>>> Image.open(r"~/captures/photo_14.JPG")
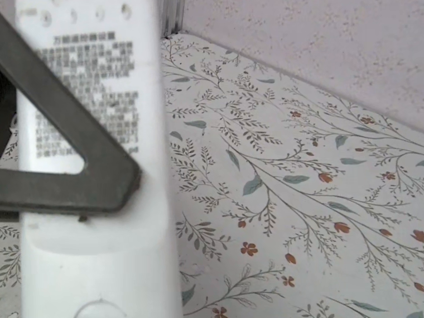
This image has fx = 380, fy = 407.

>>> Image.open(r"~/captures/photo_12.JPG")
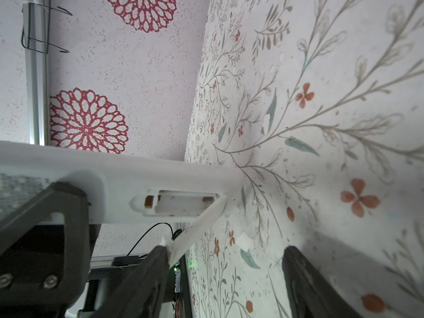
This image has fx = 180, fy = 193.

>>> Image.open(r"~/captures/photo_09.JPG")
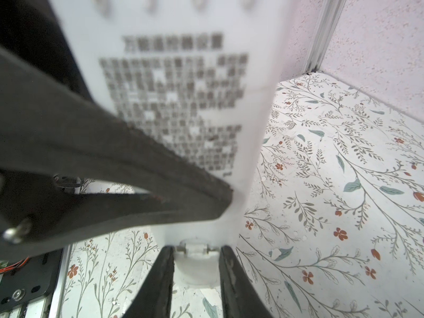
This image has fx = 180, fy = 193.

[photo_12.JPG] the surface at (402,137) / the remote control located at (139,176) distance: 13.0 cm
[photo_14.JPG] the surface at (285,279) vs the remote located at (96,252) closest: the remote located at (96,252)
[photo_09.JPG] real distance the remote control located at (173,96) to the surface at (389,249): 34.6 cm
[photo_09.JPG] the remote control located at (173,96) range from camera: 4.1 cm
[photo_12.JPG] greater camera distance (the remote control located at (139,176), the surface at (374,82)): the remote control located at (139,176)
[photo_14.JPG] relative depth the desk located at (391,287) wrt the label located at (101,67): 27.0 cm
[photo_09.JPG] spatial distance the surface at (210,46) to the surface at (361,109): 55.4 cm
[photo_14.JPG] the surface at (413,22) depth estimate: 60.6 cm
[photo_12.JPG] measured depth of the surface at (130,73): 51.1 cm
